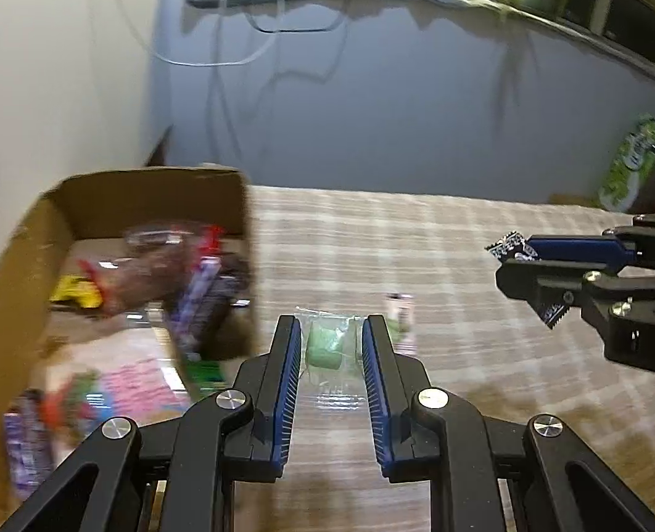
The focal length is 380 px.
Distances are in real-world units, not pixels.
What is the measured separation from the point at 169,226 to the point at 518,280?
0.234 m

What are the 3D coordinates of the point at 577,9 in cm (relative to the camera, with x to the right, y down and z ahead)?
(112.8, -111.0, 112.1)

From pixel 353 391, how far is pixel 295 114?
27.16 inches

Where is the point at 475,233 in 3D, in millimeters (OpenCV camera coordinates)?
(142, -29, 344)

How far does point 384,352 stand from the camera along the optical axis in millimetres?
103

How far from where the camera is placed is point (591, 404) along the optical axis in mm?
220

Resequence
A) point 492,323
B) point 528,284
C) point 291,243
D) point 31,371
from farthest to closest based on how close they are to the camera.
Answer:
point 291,243 > point 492,323 > point 31,371 > point 528,284

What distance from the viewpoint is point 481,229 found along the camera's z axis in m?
0.350

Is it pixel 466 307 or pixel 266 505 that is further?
pixel 466 307

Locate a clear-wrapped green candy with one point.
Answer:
[328,349]

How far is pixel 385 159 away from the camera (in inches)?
31.57

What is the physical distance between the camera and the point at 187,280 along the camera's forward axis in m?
0.215

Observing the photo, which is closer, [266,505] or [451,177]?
[266,505]

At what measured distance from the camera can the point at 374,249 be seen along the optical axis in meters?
0.315

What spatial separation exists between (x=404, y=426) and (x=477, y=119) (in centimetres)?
80.7

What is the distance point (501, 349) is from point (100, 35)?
548mm

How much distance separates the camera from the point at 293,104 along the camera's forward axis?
2.300 feet

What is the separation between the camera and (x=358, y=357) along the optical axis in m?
0.126
